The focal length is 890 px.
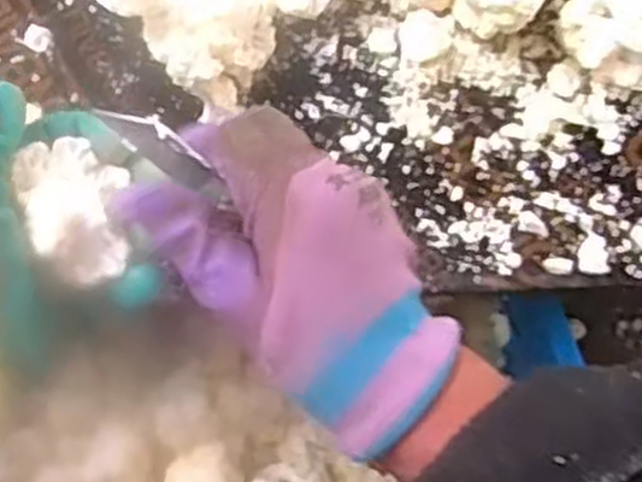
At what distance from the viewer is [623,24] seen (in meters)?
0.531

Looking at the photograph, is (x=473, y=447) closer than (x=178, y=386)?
Yes

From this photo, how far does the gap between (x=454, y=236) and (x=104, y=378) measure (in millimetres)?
252

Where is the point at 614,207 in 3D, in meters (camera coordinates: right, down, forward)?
(0.161, -0.022, 0.546)

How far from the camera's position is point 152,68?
0.528 metres

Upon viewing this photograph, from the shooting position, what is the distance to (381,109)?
0.541m

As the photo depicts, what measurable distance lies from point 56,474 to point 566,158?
37.2cm

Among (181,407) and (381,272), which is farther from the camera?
(181,407)

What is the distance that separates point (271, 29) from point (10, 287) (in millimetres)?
247

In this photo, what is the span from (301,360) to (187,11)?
23.7 centimetres

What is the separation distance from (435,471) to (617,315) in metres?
0.636

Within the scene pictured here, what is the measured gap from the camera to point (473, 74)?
55.4 centimetres

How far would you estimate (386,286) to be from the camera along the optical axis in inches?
13.09

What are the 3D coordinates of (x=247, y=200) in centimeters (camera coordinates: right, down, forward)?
(-2.8, -1.5, 32.4)

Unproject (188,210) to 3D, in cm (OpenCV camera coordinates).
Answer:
(-5.0, -1.1, 32.8)

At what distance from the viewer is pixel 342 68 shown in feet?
1.789

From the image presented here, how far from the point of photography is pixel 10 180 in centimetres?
37.2

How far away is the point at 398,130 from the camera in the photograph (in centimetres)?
53.8

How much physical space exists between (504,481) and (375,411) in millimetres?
47

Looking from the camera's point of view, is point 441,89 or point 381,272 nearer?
point 381,272

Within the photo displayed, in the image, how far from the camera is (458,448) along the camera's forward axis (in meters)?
0.336
